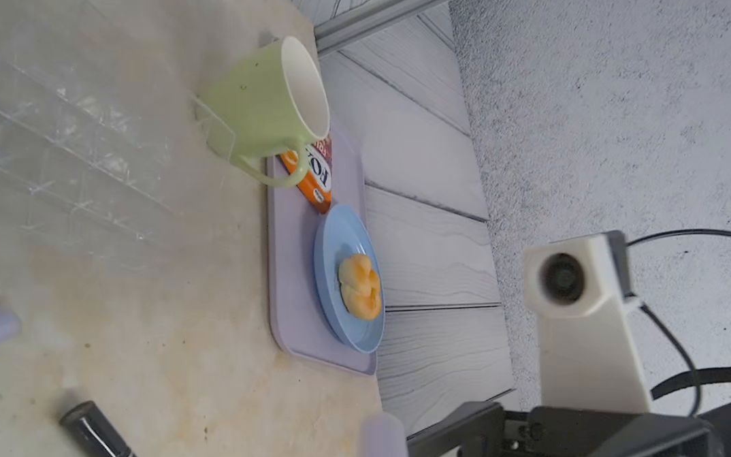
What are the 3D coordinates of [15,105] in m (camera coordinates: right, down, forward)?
(-0.205, -0.064, 0.291)

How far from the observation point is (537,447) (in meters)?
0.186

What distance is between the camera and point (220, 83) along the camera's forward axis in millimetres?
434

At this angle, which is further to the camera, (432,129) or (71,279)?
(432,129)

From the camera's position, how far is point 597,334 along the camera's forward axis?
0.186 meters

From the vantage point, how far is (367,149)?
0.827 m

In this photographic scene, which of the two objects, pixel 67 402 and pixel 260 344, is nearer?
pixel 67 402

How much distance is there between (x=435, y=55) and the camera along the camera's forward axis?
0.803m

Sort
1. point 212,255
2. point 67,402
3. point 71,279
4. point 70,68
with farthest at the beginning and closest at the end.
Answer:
point 212,255 → point 70,68 → point 71,279 → point 67,402

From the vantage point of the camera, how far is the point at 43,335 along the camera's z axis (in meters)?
0.262

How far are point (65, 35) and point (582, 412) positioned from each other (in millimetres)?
384

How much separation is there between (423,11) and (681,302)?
0.586 m

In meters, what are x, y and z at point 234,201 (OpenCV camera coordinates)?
(-0.131, -0.021, 0.477)

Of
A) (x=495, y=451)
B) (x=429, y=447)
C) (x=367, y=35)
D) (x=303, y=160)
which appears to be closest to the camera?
(x=429, y=447)

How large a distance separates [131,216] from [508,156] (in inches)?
23.82

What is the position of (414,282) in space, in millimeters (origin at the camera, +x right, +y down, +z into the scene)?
(86, 92, 782)

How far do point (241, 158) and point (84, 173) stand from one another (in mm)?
170

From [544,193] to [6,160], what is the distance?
0.688 meters

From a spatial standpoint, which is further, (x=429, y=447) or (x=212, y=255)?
(x=212, y=255)

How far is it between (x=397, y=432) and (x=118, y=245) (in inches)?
10.75

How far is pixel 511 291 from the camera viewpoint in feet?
2.432

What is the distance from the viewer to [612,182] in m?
0.720

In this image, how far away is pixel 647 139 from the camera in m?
0.712
